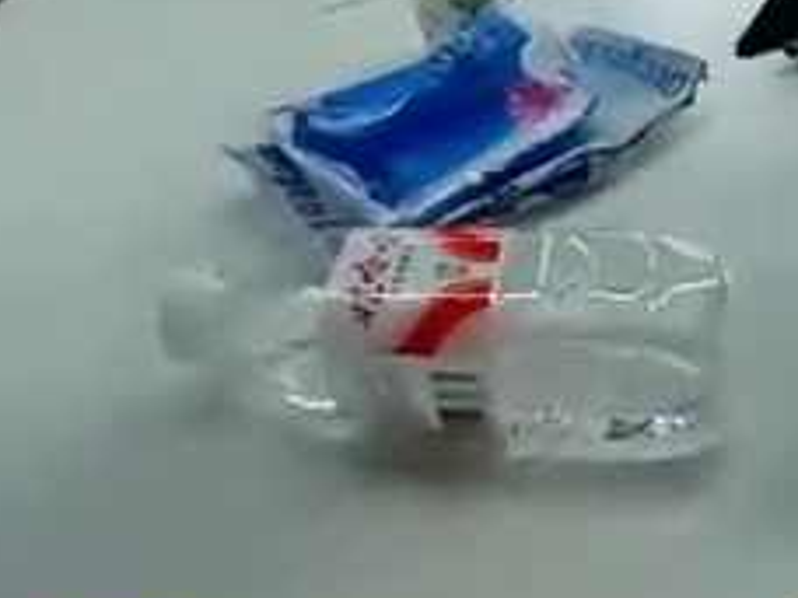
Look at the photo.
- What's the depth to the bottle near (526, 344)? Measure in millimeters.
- 190 mm
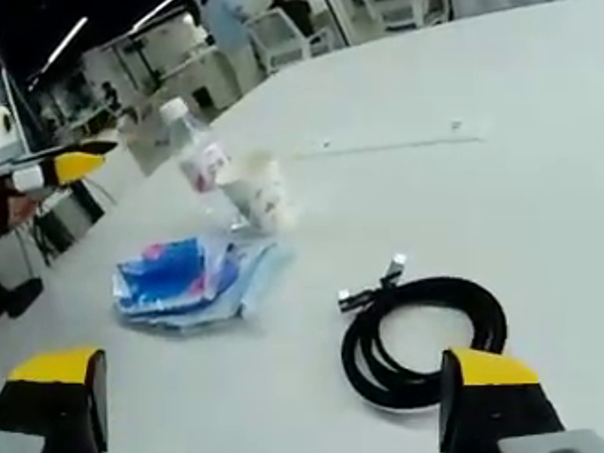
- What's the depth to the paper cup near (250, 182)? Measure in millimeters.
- 405 mm
